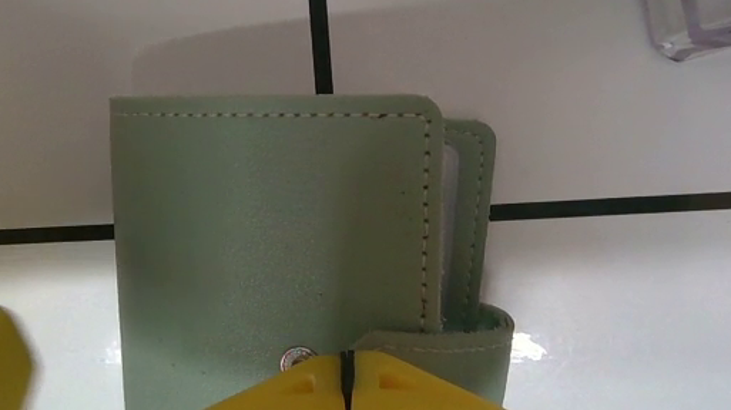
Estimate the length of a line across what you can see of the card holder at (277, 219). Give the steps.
Real span ≈ 8.0 cm
Edges: (118, 270), (484, 247)
Span in the image = √((484 − 118)² + (270 − 247)²) = 367 px
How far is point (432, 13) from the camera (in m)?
0.12
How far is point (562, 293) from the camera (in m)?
0.13
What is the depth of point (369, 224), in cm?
10.0
